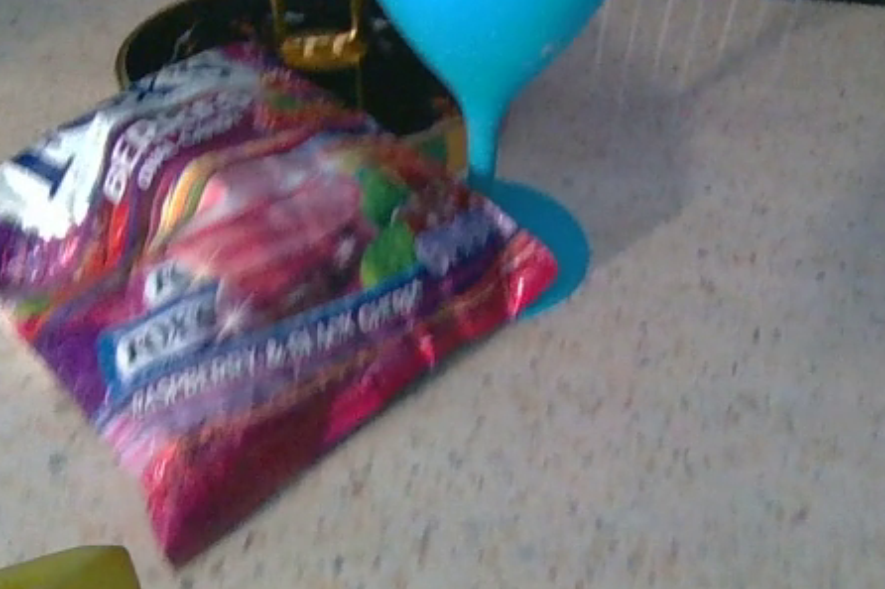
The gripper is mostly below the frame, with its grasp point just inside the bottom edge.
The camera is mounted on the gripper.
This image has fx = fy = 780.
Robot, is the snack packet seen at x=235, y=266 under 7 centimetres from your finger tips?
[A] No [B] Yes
A
